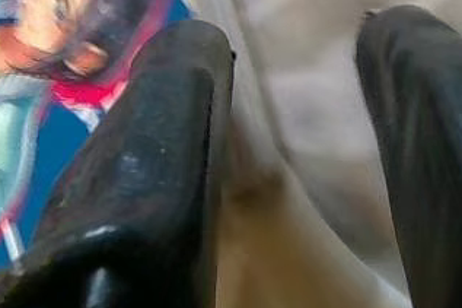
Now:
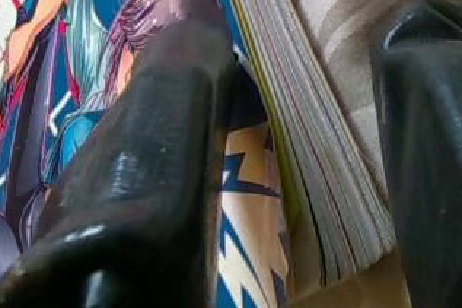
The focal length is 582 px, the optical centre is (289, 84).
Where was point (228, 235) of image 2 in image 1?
hidden
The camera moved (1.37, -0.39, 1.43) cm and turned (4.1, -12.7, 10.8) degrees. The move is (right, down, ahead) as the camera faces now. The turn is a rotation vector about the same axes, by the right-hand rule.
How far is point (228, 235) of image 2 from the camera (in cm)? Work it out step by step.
In image 1: hidden, so can't triangulate
Depth: about 10.9 cm
